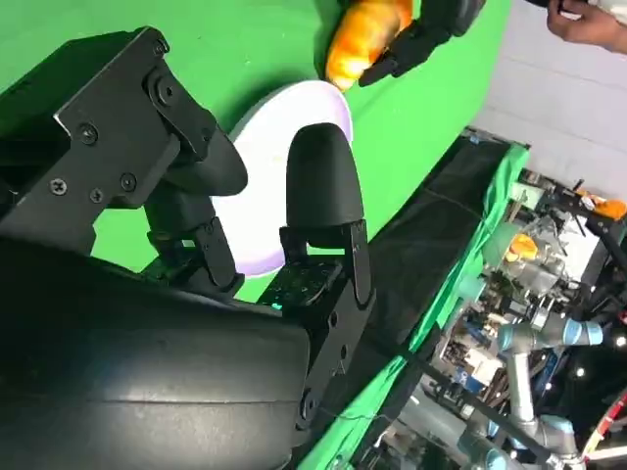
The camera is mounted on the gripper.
The 3D distance between point (x=380, y=265) and point (x=324, y=58) comes to 68.6 centimetres.
The range from the camera to point (x=393, y=51) is 35.9 centimetres.
The range from the camera to point (x=321, y=438) is 80.7 centimetres.
Point (x=353, y=75) and point (x=393, y=51) sit about 4.3 centimetres from each other.
